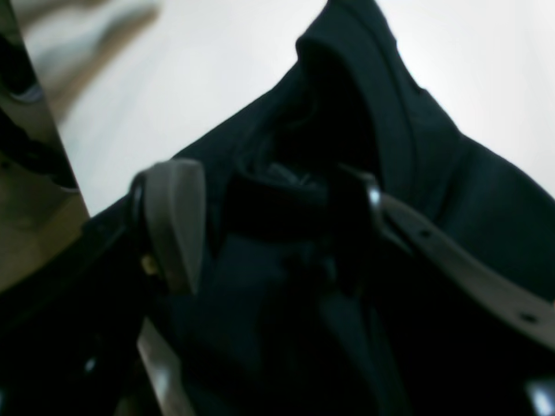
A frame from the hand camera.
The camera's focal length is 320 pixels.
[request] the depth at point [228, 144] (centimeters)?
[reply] 17.9 cm, roughly.
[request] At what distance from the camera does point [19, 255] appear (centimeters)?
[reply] I'd estimate 95.3 cm.
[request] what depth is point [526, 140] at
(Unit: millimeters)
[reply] 223 mm from the camera.
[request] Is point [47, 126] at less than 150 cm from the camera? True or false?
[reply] true
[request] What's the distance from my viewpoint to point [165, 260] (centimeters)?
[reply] Point [165, 260] sits about 8.8 cm away.
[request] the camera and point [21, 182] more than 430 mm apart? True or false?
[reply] true
